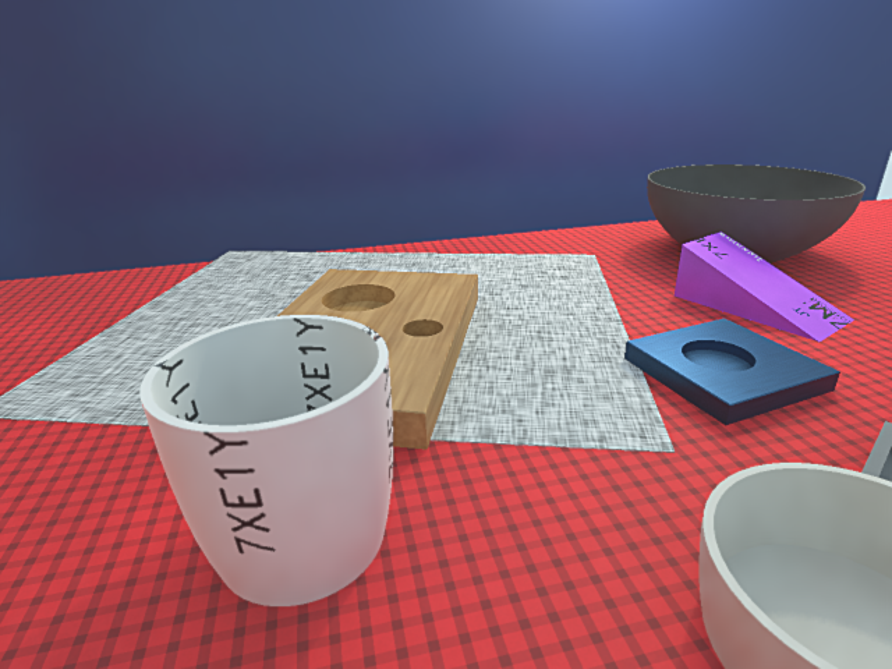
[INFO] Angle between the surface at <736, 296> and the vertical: 0 degrees
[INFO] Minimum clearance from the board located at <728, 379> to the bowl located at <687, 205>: 11 cm
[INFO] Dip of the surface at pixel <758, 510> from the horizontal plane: 81 degrees
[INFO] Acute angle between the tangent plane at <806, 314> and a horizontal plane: 22 degrees
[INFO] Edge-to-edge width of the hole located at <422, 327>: 2 cm
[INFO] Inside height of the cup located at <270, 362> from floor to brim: 7 cm
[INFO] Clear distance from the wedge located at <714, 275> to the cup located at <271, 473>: 27 cm
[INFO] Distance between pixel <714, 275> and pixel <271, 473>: 32 cm
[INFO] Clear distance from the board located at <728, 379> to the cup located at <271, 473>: 15 cm
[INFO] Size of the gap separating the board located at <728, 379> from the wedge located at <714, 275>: 4 cm
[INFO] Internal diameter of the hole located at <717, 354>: 4 cm
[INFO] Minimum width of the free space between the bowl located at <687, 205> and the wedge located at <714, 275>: 1 cm
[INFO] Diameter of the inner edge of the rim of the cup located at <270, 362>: 7 cm
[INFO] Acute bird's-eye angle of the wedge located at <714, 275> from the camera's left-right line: 54 degrees
